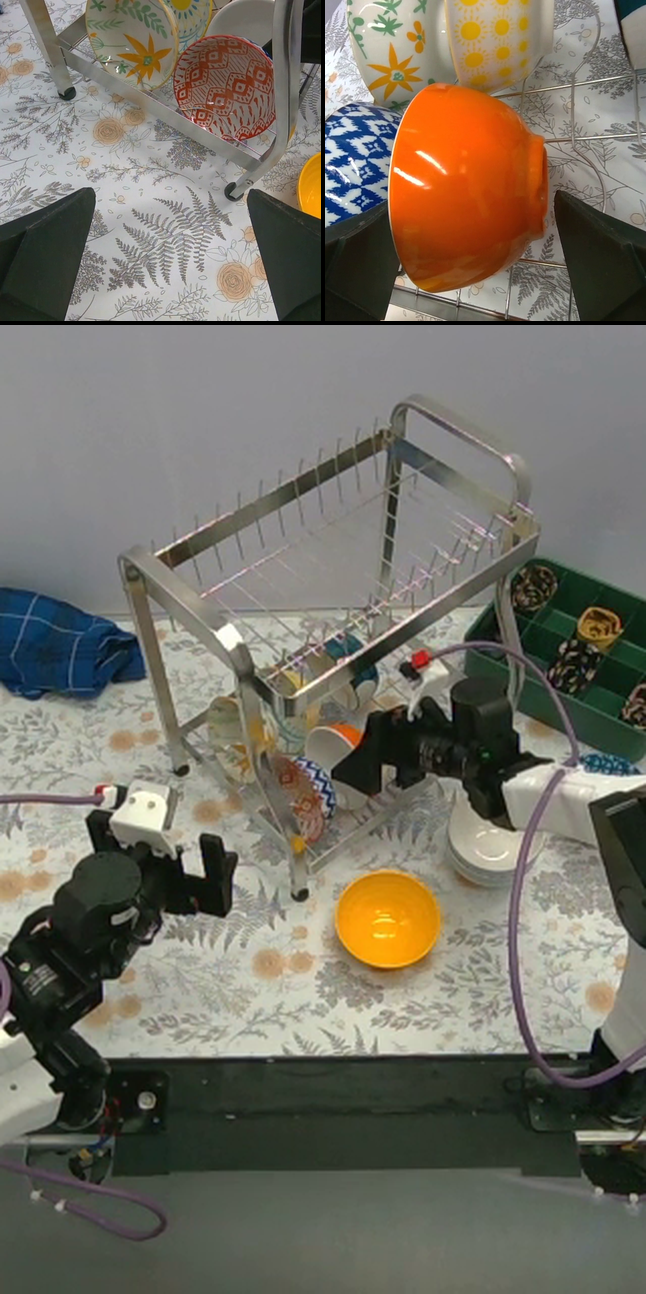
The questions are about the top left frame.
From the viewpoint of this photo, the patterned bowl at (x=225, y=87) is two hundred ninety-three millimetres away.
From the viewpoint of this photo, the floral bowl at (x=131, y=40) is three hundred thirty-six millimetres away.
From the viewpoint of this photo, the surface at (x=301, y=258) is eighty-six millimetres away.
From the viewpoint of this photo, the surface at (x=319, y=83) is four hundred eight millimetres away.
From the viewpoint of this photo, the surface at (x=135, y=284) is two hundred seventy-nine millimetres away.
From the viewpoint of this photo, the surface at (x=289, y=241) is ninety-five millimetres away.
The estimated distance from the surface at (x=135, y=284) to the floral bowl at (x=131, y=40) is two hundred ninety millimetres.
